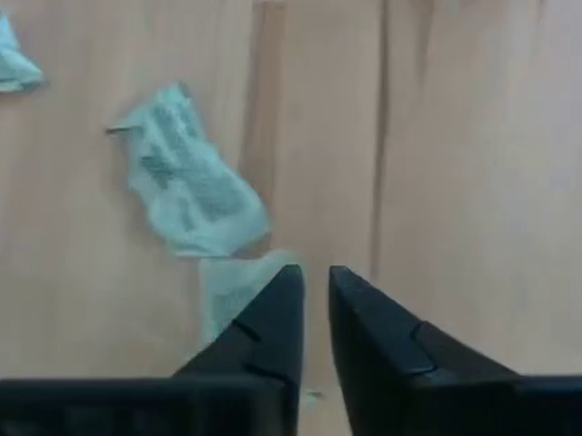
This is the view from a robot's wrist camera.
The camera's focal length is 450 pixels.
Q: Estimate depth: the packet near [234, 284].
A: 0.136m
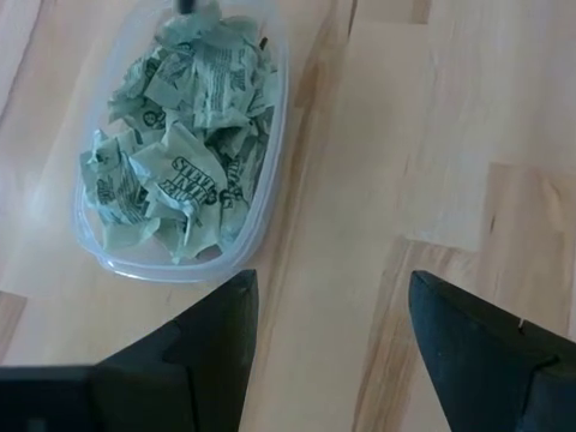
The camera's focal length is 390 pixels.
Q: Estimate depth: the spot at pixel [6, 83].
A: 0.275m
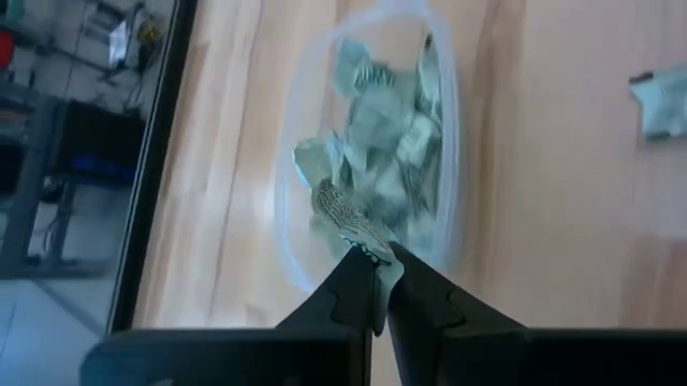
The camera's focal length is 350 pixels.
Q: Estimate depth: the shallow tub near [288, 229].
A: 0.249m
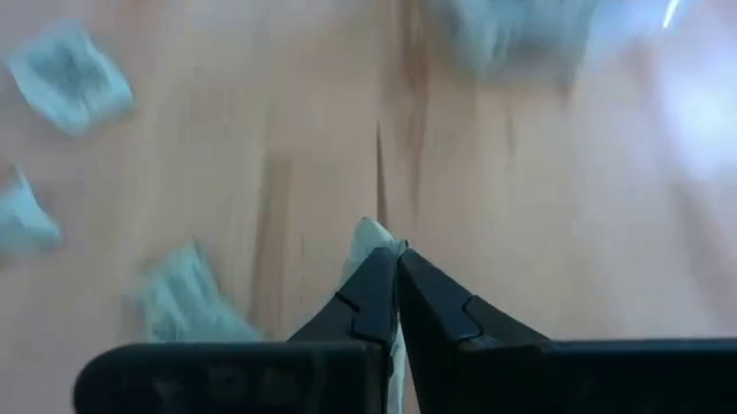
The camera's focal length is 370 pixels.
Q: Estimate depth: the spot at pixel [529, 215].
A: 0.142m
